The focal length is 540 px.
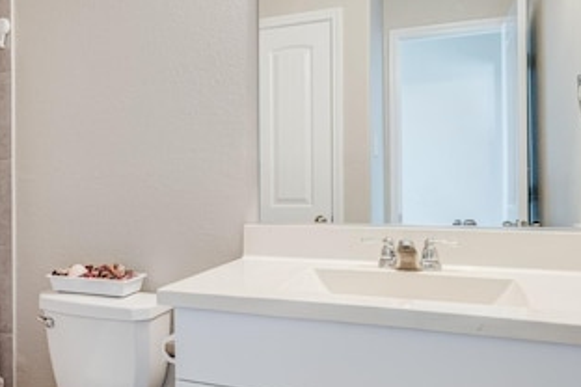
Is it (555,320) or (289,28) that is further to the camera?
(289,28)

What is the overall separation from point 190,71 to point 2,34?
789 mm

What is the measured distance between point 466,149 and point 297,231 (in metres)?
0.51

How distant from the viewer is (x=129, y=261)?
1785 mm

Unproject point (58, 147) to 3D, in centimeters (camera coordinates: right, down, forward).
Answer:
(-84, -17, 186)

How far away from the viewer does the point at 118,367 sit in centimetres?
155

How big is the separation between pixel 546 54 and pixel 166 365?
1394 millimetres

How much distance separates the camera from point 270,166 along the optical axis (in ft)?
5.51

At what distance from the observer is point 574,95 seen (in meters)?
1.49

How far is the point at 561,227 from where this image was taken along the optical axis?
150 cm

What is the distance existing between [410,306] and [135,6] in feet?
4.37

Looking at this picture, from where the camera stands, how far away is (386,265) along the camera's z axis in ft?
4.90

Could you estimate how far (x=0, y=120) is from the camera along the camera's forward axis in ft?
6.24

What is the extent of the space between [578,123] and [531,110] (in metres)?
0.11

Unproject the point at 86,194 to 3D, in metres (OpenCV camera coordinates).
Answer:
(-0.73, 0.00, 1.83)

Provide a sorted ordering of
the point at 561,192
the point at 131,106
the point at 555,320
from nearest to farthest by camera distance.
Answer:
the point at 555,320, the point at 561,192, the point at 131,106

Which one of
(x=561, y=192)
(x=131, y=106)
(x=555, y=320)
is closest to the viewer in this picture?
(x=555, y=320)

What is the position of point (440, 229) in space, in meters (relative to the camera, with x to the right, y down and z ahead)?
(0.39, 0.10, 1.56)

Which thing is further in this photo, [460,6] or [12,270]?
[12,270]

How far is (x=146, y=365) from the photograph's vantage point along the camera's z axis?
1565mm

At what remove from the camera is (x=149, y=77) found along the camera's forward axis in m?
1.75

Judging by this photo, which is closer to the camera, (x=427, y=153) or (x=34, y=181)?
(x=427, y=153)

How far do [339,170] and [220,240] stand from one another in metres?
0.43
